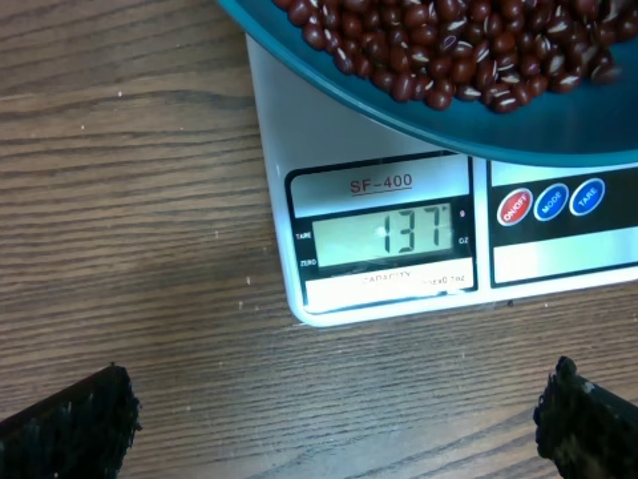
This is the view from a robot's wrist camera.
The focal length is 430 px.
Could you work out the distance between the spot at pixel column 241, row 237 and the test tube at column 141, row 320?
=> Test tube not found.
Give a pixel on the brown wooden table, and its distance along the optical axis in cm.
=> column 79, row 200, 17.6 centimeters
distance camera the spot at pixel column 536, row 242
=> 16.3 centimeters.
